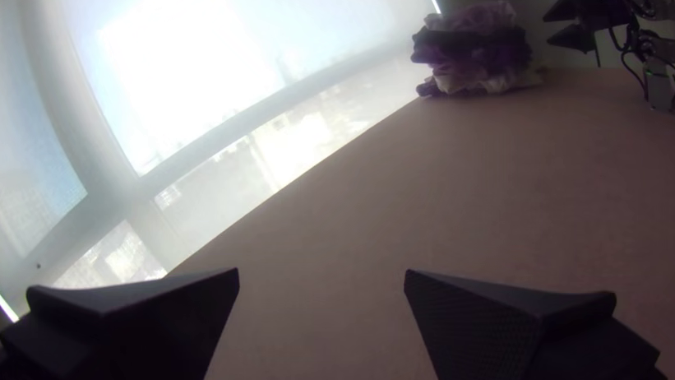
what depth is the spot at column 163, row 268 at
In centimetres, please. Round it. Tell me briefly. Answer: Estimated at 57 centimeters.
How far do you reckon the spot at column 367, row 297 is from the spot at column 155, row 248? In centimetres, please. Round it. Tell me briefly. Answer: ~56 centimeters
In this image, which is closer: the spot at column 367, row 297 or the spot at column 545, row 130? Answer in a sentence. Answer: The spot at column 367, row 297 is closer.
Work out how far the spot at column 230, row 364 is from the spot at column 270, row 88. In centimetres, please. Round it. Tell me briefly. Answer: Looks like 64 centimeters.
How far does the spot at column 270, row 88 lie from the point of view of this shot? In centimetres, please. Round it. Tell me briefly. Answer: 69 centimeters.
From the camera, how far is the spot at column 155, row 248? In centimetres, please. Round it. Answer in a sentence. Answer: The depth is 56 centimeters.
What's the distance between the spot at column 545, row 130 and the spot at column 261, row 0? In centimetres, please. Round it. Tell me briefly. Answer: Straight line: 74 centimeters.
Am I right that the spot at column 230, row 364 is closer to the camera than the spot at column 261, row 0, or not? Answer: yep
